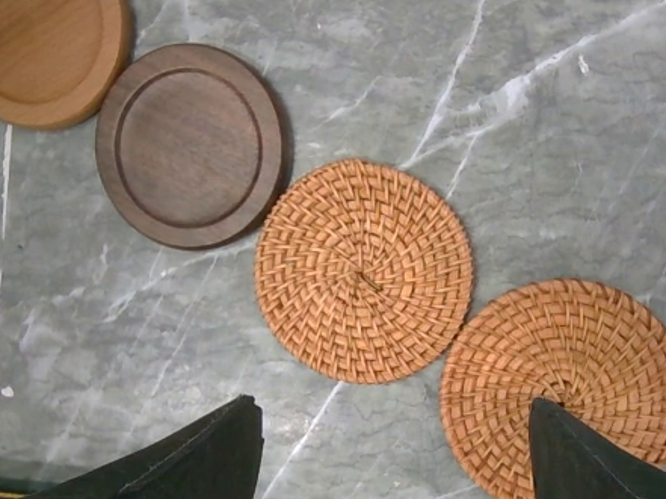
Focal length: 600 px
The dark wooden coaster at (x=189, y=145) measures 3.5 in across.
